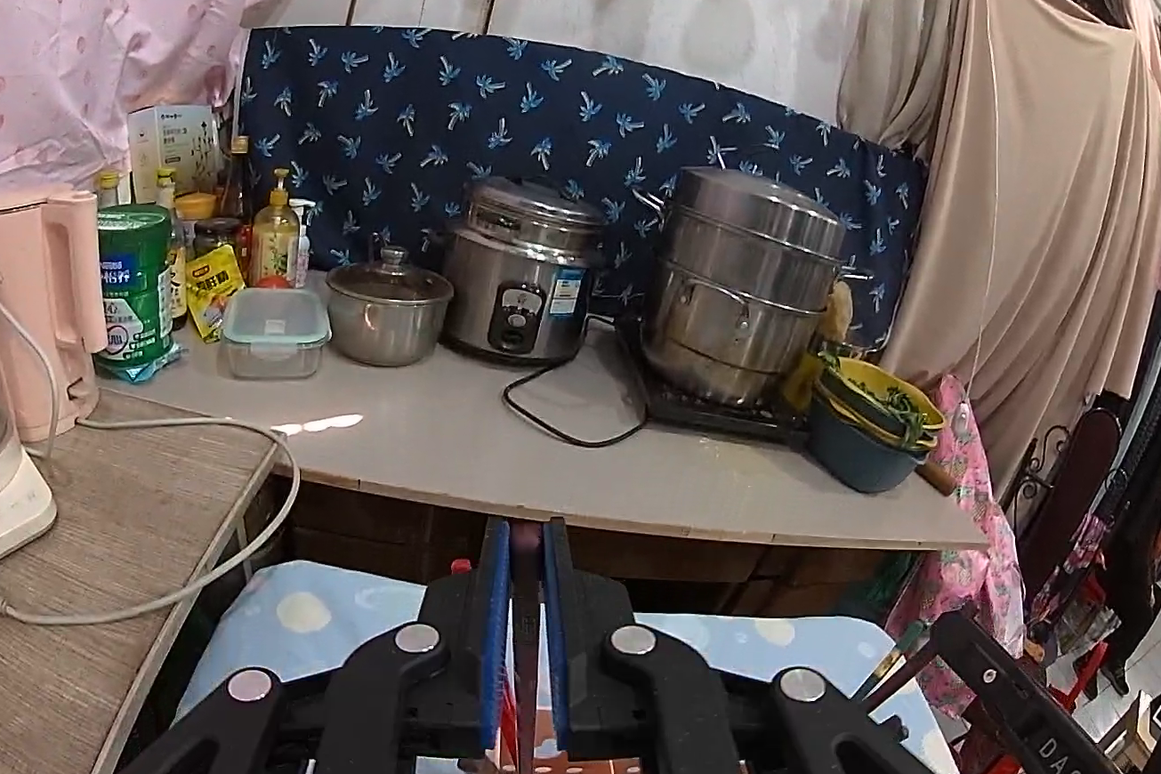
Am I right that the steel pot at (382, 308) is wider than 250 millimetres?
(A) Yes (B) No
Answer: (B) No
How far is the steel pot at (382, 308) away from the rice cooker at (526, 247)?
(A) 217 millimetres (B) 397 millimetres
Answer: (A) 217 millimetres
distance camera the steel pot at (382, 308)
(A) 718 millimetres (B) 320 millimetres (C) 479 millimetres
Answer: (A) 718 millimetres
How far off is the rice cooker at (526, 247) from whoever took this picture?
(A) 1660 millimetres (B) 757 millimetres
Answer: (B) 757 millimetres
